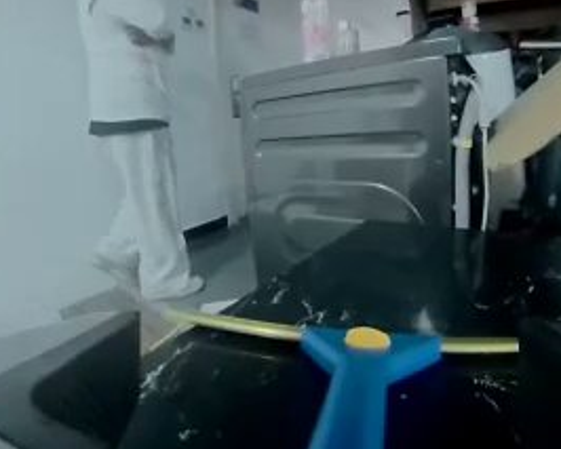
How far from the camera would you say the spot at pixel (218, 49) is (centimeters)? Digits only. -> 211.7
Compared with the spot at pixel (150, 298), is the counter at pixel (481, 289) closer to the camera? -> yes
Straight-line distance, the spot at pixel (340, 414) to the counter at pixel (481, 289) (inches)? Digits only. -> 7.9
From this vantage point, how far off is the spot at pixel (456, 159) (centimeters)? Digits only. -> 48.8
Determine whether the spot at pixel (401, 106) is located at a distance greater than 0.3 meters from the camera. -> yes
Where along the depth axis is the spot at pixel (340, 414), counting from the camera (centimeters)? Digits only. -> 12.9
